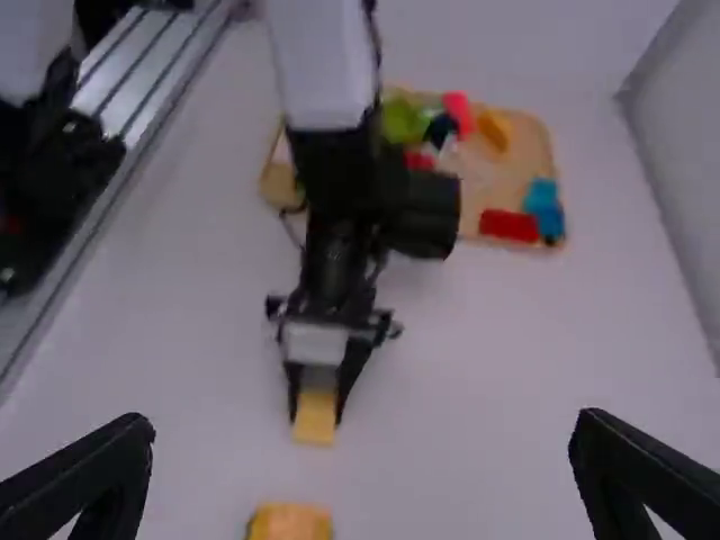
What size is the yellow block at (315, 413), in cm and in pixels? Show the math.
True span ≈ 4.2 cm
Edge pixels: (312, 443), (318, 390)
Apparent span = sqrt((318 - 312)^2 + (443 - 390)^2) = 53 px
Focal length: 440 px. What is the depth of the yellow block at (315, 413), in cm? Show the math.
Distance = focal length * true span / apparent span = 440 * 4.2 / 53 = 34.9 cm
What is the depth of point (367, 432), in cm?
38.0
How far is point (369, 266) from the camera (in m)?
0.370
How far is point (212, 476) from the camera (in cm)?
34.3
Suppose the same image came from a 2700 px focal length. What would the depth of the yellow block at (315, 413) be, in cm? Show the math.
Distance = focal length * true span / apparent span = 2700 * 4.2 / 53 = 214.0 cm
